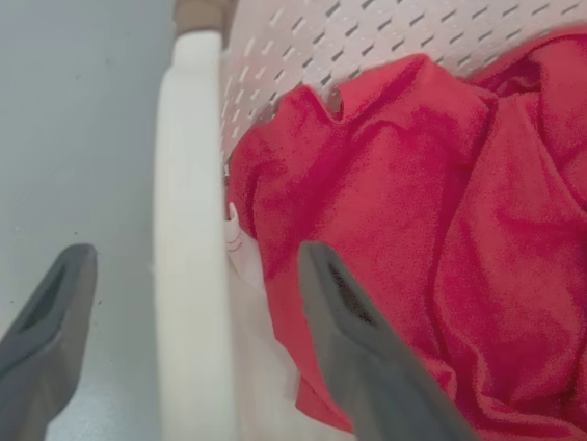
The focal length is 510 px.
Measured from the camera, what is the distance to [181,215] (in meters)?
0.076

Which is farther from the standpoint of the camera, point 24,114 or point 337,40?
point 24,114

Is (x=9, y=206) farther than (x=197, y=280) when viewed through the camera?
Yes

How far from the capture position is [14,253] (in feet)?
0.692

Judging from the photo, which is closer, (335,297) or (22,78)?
(335,297)

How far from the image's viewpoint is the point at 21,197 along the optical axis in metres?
0.213

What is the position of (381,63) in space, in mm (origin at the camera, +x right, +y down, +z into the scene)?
(35, -64, 211)

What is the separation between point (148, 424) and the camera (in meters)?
0.220

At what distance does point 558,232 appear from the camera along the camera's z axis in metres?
0.195

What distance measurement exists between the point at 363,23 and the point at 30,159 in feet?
0.505

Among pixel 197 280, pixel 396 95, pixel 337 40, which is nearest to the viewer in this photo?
pixel 197 280

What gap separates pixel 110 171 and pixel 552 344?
0.185 m

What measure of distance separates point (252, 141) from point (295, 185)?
26 millimetres

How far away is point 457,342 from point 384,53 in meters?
0.112

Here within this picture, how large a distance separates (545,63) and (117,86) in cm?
17.8

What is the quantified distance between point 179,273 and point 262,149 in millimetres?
140

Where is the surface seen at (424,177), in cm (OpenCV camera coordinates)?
(5.1, -1.8, 21.5)

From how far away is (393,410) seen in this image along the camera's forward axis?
0.244 ft

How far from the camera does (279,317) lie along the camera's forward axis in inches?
8.26

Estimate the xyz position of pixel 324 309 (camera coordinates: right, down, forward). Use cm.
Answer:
(0.5, 1.5, 9.0)

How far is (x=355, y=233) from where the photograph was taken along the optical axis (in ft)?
0.689

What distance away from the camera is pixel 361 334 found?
8.4cm

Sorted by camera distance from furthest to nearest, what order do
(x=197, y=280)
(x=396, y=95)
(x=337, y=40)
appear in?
(x=396, y=95) > (x=337, y=40) > (x=197, y=280)
